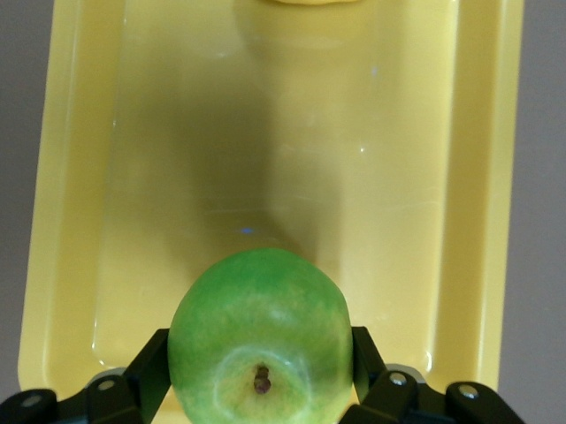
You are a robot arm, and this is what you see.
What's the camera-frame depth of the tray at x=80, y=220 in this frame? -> 7.4 inches
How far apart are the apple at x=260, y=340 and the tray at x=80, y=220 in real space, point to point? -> 5.1 inches
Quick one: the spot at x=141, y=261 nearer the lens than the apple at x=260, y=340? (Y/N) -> N
